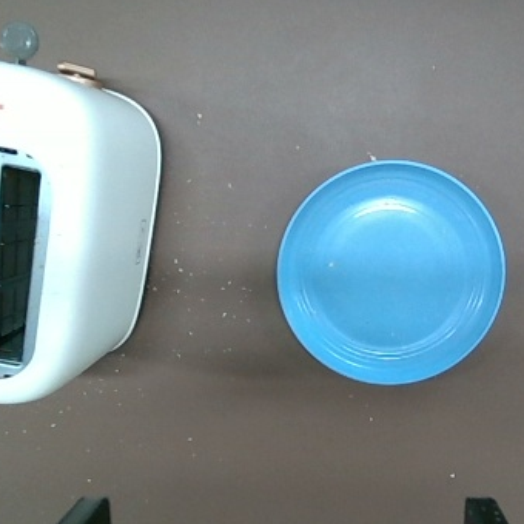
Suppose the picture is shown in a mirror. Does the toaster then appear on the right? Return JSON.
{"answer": "yes"}
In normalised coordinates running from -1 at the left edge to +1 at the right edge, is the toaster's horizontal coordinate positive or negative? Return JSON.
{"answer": "negative"}
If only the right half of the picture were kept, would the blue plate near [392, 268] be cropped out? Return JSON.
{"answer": "no"}
